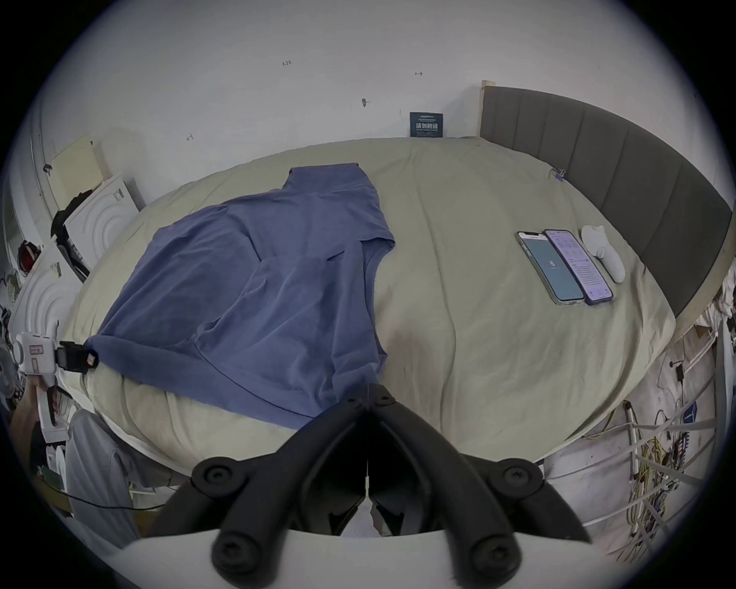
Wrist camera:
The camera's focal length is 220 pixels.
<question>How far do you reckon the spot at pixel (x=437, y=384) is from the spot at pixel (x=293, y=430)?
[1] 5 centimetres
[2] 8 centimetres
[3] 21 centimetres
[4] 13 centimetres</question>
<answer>[4]</answer>
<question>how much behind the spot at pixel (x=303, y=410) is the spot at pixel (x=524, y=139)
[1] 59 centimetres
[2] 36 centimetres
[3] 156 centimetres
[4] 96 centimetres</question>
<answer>[2]</answer>
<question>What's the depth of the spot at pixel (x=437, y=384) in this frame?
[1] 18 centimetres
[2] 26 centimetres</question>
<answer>[1]</answer>
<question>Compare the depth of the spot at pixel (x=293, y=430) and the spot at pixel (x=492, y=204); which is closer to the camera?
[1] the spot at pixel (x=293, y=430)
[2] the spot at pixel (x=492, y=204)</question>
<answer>[1]</answer>
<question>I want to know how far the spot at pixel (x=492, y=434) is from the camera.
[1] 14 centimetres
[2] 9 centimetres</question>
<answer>[1]</answer>
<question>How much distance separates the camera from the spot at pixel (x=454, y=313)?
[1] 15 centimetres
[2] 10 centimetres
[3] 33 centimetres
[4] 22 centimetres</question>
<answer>[4]</answer>
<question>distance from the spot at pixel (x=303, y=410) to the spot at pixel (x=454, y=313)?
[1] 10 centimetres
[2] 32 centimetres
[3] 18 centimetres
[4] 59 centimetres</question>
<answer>[3]</answer>
